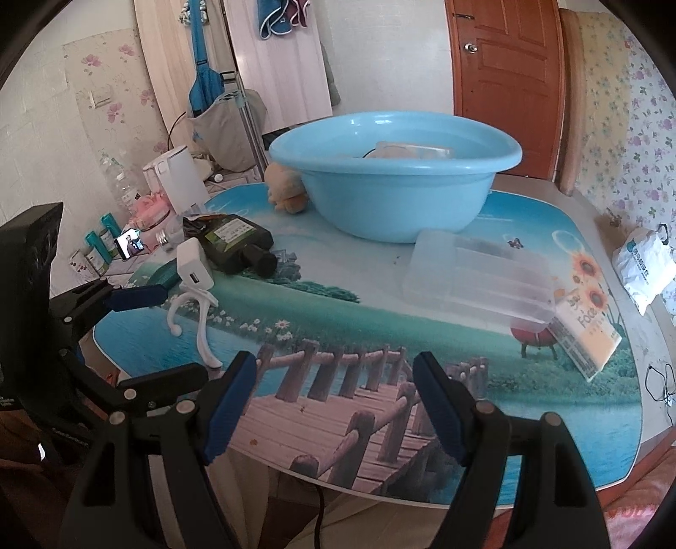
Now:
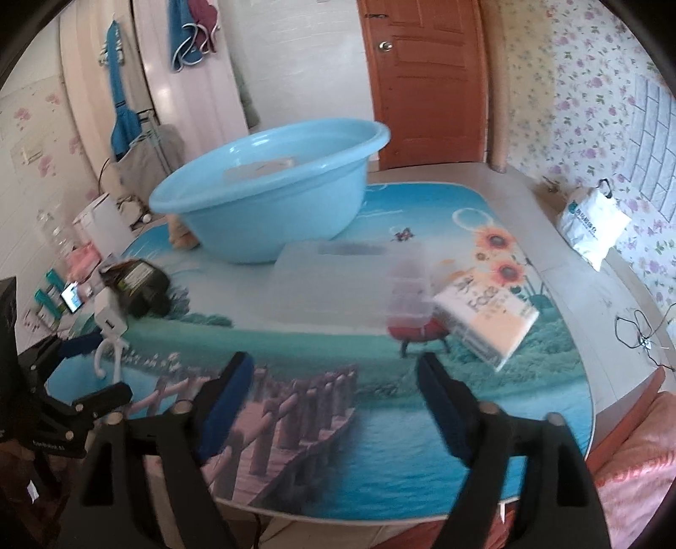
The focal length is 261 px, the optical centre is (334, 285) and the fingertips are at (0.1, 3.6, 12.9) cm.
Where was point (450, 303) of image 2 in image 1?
[565, 315]
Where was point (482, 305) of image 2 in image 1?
[587, 323]
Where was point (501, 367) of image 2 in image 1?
[591, 379]
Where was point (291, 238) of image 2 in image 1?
[424, 225]
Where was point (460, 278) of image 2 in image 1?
[570, 295]
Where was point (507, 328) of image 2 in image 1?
[603, 346]
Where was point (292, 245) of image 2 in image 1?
[428, 232]
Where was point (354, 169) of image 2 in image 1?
[489, 177]
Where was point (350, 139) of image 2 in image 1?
[485, 146]
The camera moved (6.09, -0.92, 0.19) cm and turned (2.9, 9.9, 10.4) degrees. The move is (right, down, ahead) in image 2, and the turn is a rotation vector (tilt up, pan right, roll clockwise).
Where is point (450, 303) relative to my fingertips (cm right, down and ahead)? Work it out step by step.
Match in image 1: (565, 315)
Lens distortion: too large to triangulate
Depth by eye ≈ 13.6 cm
Right of the camera ≈ 6.5 cm
Down from the camera ≈ 1.0 cm
Offset = (right, down, depth) − fingertips = (6.5, 1.0, 13.6) − (0.1, 3.6, 12.9) = (6.4, -2.6, 0.7) cm
Would closing now pinch that exact spot? no
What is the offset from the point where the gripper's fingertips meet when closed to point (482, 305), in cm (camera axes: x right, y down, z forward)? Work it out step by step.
Match in image 1: (587, 323)
Lens distortion: too large to triangulate
Depth by eye ≈ 12.9 cm
Right of the camera ≈ 8.3 cm
Down from the camera ≈ 1.1 cm
Offset = (right, down, depth) − fingertips = (8.3, 1.1, 12.9) − (0.1, 3.6, 12.9) = (8.2, -2.5, 0.0) cm
Would closing now pinch that exact spot? no
